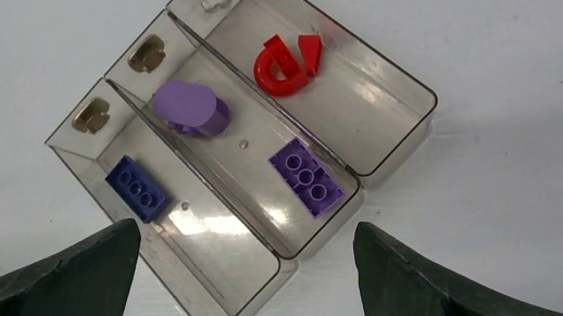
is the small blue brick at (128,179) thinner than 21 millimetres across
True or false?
false
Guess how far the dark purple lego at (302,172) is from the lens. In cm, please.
35.0 centimetres
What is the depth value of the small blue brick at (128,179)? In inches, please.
15.7 inches
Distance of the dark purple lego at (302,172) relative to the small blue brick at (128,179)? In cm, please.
16.5 centimetres
